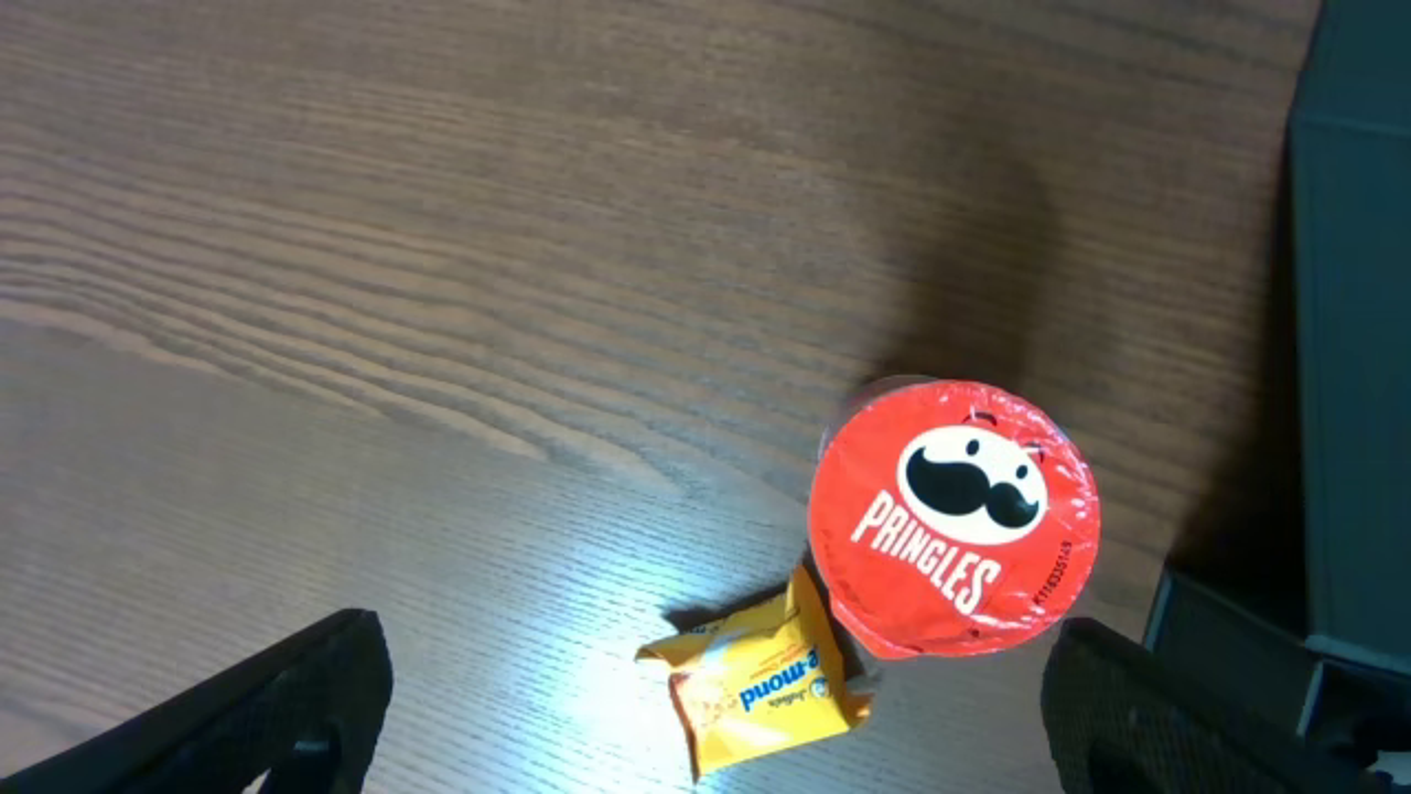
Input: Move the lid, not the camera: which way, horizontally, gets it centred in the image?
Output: left
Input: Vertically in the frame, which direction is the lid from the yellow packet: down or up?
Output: up
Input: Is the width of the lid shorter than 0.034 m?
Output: No
